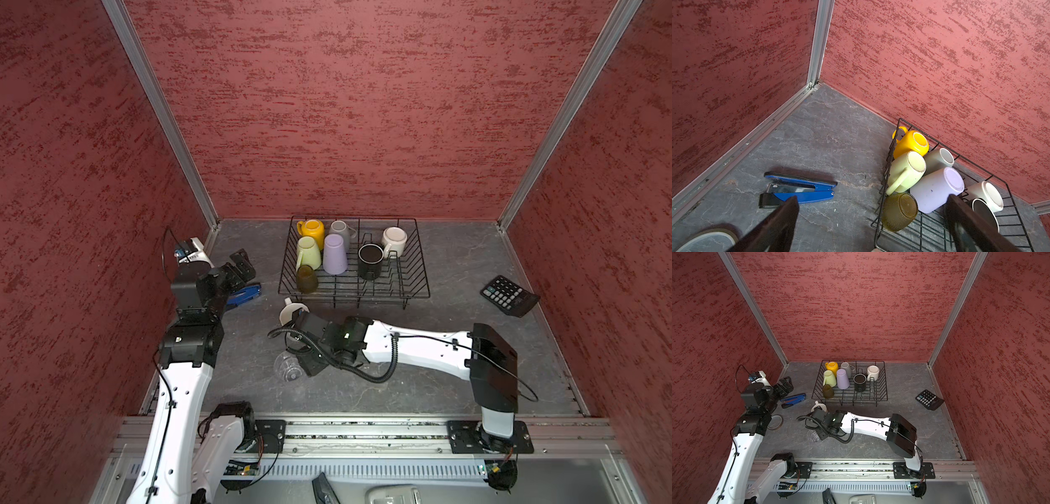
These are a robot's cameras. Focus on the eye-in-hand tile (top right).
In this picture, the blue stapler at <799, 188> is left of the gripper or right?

left

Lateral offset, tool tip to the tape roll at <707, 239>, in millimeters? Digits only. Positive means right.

-271

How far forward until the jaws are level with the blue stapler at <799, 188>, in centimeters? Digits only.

17.1

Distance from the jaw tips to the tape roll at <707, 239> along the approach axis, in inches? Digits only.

3.1

